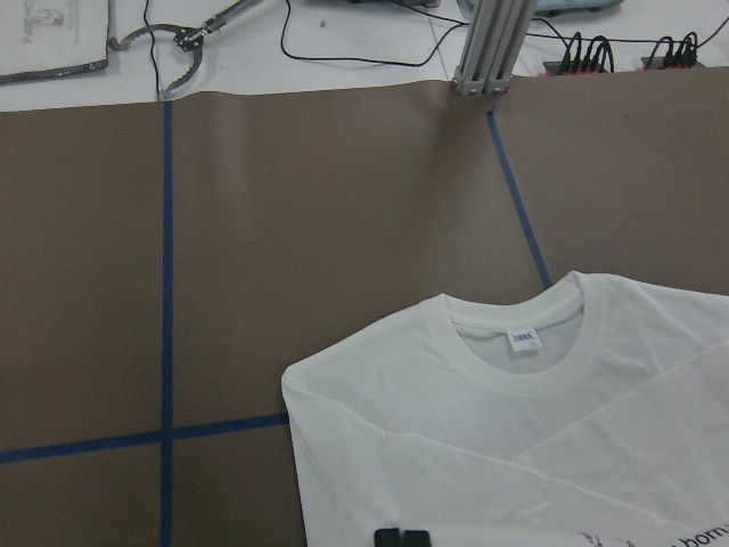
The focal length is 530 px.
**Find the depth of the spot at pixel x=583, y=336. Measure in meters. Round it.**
0.49m.

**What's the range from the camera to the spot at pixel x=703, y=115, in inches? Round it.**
26in.

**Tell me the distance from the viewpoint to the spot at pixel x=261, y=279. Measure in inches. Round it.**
20in.

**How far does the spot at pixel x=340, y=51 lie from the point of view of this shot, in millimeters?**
794mm.

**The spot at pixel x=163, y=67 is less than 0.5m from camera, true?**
No.

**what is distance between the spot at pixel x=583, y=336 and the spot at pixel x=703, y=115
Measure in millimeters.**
383mm.

